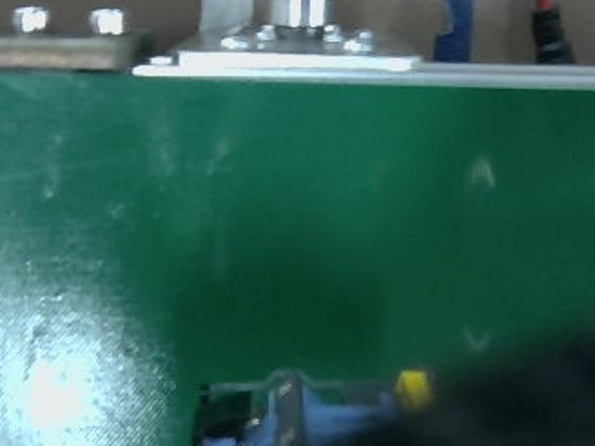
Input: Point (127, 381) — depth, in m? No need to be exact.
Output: Maybe 0.18m.
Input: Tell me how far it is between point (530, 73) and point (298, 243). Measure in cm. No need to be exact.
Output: Looks like 6cm.
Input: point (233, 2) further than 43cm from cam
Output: no
